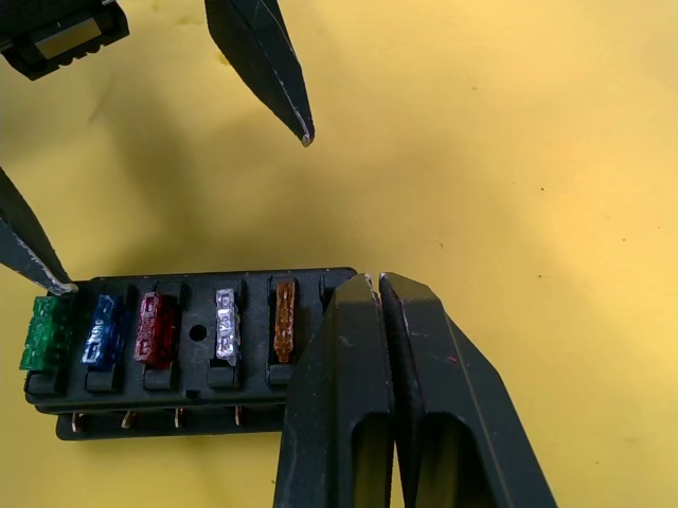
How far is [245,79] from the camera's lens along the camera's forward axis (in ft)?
0.421

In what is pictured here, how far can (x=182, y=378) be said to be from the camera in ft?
0.339

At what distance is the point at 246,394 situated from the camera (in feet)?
0.332

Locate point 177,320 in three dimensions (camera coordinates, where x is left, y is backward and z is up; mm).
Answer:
(44, -109, -18)

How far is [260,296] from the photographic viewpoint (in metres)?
0.111

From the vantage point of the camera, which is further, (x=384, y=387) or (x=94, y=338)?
(x=94, y=338)

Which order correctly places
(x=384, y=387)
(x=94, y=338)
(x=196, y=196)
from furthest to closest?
1. (x=196, y=196)
2. (x=94, y=338)
3. (x=384, y=387)

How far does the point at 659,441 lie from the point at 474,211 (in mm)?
88

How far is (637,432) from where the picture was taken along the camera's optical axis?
0.119 m

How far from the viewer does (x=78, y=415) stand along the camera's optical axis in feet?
0.376

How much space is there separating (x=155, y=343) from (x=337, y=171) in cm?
9.1

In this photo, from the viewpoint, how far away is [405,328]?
0.072 m

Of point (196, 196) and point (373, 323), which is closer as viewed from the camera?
point (373, 323)

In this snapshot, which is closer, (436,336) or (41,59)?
(436,336)

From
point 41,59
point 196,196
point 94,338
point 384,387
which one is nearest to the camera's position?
point 384,387

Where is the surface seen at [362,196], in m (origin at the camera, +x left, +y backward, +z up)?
(-0.007, -0.156, 0.021)

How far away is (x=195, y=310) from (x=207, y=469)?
0.161ft

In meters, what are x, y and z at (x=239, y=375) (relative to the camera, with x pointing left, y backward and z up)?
(0.026, -0.102, -0.031)

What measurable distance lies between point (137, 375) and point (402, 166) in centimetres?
11.4

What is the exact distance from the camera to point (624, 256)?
14.2cm

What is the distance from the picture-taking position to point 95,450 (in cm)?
12.3

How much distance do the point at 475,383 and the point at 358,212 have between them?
96mm

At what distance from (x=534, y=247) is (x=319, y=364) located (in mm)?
107
